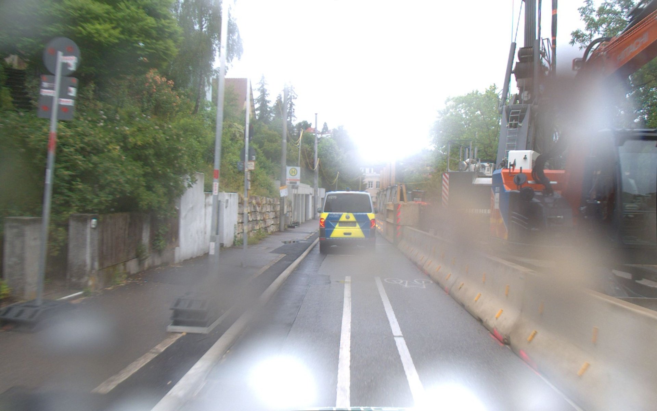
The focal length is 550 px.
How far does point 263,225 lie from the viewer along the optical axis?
23994 millimetres

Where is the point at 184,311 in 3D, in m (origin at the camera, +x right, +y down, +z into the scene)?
(-1.69, 1.18, 6.28)

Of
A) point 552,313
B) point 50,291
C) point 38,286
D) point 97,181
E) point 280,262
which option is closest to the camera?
point 552,313

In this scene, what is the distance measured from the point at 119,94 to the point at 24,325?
44.5 feet

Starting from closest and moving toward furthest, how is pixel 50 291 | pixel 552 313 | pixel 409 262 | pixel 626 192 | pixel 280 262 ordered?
1. pixel 552 313
2. pixel 50 291
3. pixel 626 192
4. pixel 280 262
5. pixel 409 262

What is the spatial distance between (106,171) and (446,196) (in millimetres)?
13419

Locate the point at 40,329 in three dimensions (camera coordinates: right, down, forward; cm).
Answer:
(-310, 128, 582)

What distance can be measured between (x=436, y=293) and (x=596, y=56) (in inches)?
171

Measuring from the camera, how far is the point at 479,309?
779cm

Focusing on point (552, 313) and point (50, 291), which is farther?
point (50, 291)

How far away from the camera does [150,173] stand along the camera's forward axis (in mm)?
10062

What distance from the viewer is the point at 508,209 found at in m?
8.92

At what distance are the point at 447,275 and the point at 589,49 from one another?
4.67 metres

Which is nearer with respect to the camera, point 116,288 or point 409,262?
point 116,288

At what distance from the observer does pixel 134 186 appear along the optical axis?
29.5 feet

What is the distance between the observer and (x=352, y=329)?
6.73 m

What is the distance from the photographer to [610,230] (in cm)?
796

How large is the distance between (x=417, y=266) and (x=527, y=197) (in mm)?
5904

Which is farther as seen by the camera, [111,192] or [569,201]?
[111,192]

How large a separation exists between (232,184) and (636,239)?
15.9 metres

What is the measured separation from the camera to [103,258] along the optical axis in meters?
8.37

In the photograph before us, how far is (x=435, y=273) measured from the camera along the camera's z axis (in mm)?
11787

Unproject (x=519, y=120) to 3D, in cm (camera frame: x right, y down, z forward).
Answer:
(738, -312, 2203)
